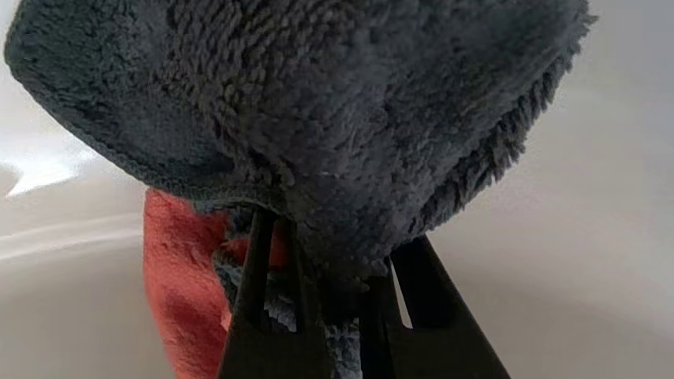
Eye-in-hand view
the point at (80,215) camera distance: 170mm
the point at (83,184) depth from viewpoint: 164mm
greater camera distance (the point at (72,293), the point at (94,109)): the point at (72,293)
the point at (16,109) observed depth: 146mm
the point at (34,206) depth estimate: 163mm
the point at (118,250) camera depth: 182mm
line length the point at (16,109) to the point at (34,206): 35mm
